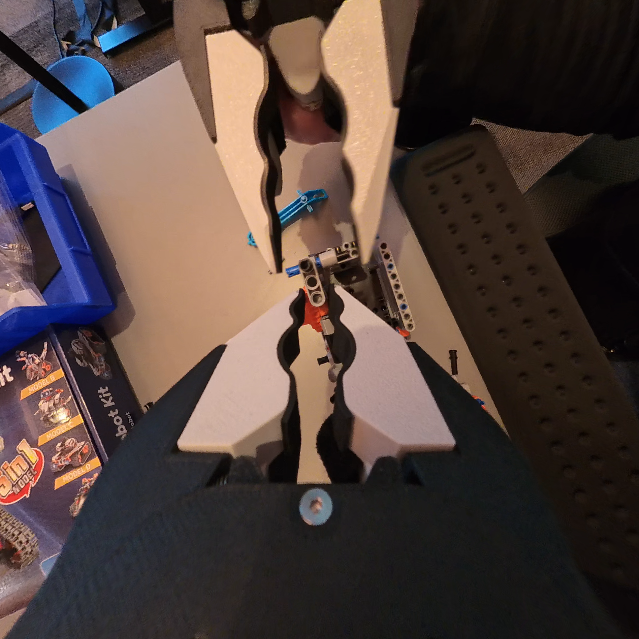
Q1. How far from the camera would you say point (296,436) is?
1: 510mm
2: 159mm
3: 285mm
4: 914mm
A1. 3: 285mm

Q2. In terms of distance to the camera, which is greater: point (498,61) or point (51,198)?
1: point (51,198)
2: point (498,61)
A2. 1: point (51,198)

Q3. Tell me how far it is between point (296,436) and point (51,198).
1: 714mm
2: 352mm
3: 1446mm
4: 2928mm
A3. 2: 352mm

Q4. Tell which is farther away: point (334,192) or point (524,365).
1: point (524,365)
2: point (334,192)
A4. 2: point (334,192)

